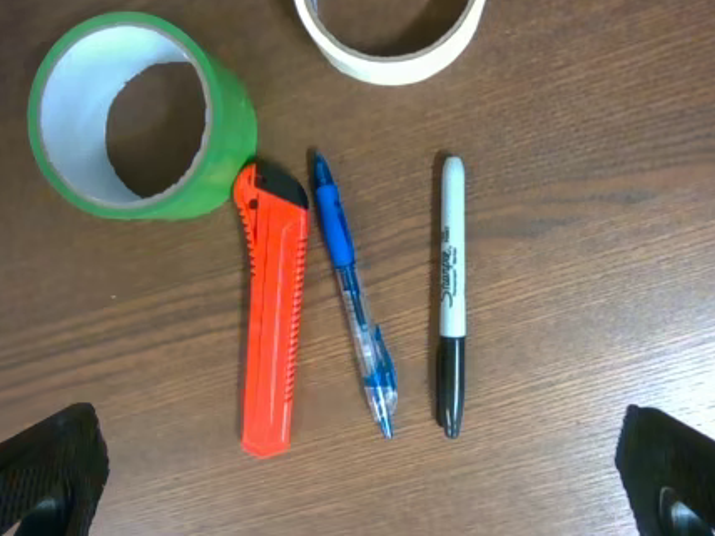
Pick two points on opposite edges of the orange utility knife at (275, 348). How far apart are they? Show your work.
Actual size ≈ 14.7 cm
Opposite edges: (270, 163), (279, 452)
Size in the image = √((279 - 270)² + (452 - 163)²) = 289 px
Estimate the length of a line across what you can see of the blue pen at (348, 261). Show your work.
Actual size ≈ 14.1 cm
Opposite edges: (320, 156), (392, 428)
Size in the image = √((392 - 320)² + (428 - 156)²) = 281 px
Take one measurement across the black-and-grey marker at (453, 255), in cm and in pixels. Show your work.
Actual size ≈ 13.7 cm
Opposite edges: (449, 436), (456, 157)
Size in the image = √((456 - 449)² + (436 - 157)²) = 279 px
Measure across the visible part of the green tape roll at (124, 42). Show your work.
Actual size ≈ 8.8 cm
Opposite edges: (142, 14), (142, 217)
Size in the image = 217 - 14 = 203 px
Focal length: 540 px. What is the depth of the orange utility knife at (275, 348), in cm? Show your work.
Distance = focal length · actual size / size in the image = 540 · 14.7 / 289 = 27.5 cm
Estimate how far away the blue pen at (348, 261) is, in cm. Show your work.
Distance = focal length · actual size / size in the image = 540 · 14.1 / 281 = 27.1 cm
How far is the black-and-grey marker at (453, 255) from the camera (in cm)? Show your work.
Distance = focal length · actual size / size in the image = 540 · 13.7 / 279 = 26.5 cm
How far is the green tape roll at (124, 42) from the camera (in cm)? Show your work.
Distance = focal length · actual size / size in the image = 540 · 8.8 / 203 = 23.4 cm
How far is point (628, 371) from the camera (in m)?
0.26
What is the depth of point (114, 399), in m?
0.29
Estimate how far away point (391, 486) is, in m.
0.28
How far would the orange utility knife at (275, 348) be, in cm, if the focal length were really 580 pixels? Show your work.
Distance = focal length · actual size / size in the image = 580 · 14.7 / 289 = 29.5 cm
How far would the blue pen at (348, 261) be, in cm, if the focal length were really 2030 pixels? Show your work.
Distance = focal length · actual size / size in the image = 2030 · 14.1 / 281 = 101.9 cm
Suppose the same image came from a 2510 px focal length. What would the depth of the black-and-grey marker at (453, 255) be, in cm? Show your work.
Distance = focal length · actual size / size in the image = 2510 · 13.7 / 279 = 123.3 cm
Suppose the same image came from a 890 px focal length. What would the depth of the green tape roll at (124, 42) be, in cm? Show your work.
Distance = focal length · actual size / size in the image = 890 · 8.8 / 203 = 38.6 cm
